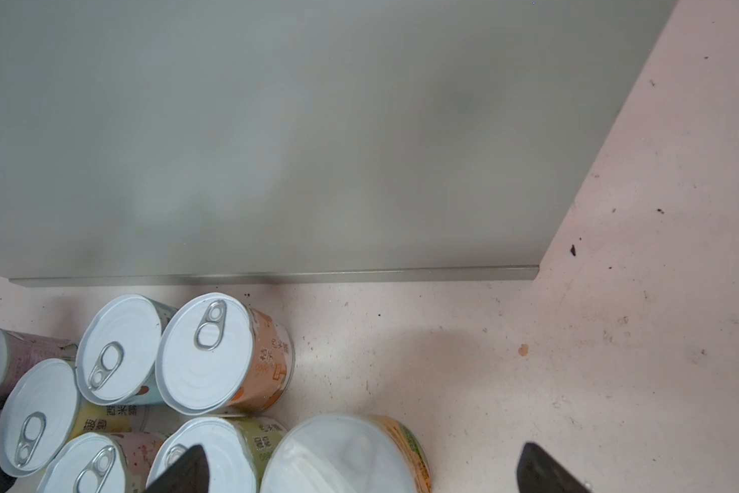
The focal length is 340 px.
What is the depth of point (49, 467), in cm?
23.0
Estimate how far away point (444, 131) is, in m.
0.124
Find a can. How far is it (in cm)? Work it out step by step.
Location: (224, 360)
Edges: (157, 354), (293, 354)
Size in pixels = 293 - 157 = 136 px
True size ≈ 9.3 cm
Depth = focal length * true size / size in pixels = 340 * 9.3 / 136 = 23.3 cm
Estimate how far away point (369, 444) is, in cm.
15.6
